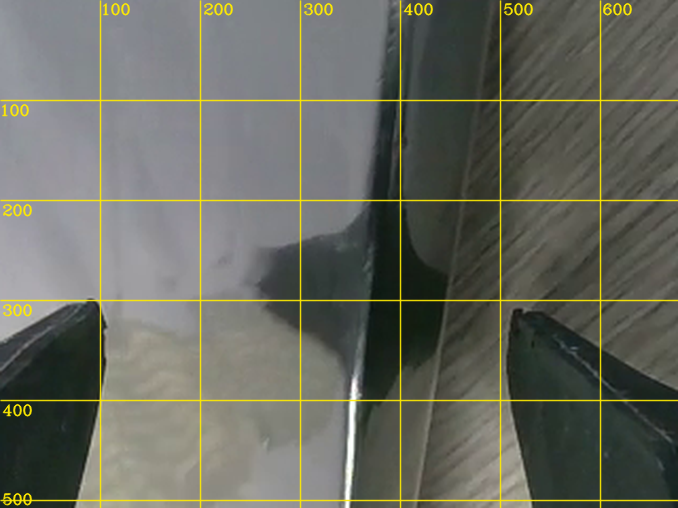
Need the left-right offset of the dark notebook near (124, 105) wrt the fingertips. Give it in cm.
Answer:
left by 4.0
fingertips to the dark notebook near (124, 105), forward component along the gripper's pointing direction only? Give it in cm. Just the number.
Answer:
5.9
